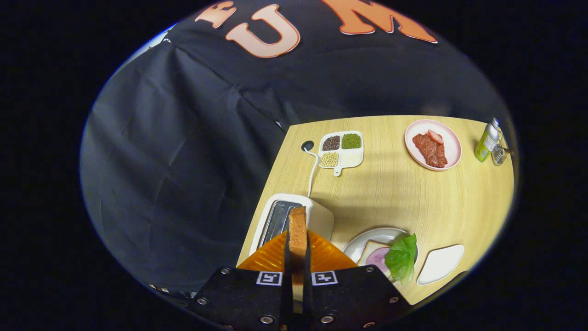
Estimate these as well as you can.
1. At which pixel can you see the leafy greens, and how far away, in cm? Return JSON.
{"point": [402, 257], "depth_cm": 20.9}
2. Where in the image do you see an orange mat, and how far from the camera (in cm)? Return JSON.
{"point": null, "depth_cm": null}
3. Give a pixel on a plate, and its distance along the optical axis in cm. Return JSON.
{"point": [366, 236], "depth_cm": 30.7}
